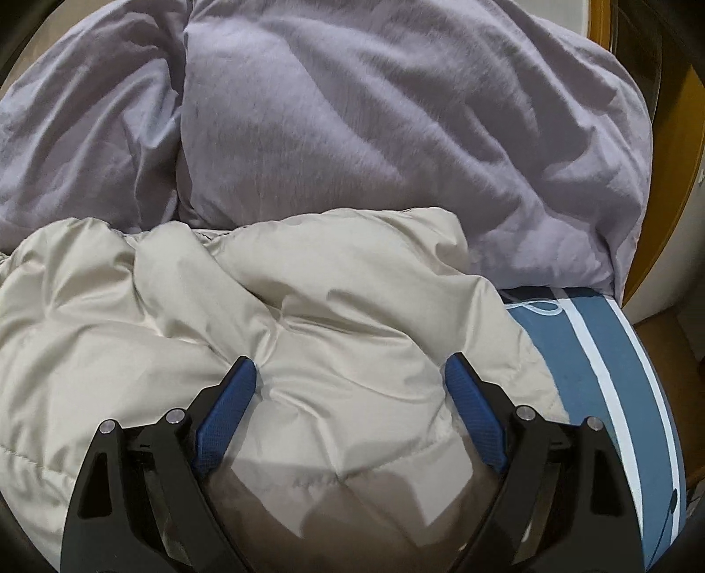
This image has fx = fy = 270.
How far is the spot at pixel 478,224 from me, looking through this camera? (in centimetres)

18.5 cm.

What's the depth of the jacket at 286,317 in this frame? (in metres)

The jacket at 286,317 sits about 0.119 m away.

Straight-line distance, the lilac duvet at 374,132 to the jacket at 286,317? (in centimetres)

It's about 11.5 cm.

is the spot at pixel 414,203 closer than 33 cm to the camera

Yes.

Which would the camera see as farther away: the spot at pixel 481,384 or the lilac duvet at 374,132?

The lilac duvet at 374,132, I'd say.

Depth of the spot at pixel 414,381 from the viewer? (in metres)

Roughly 0.099 m.

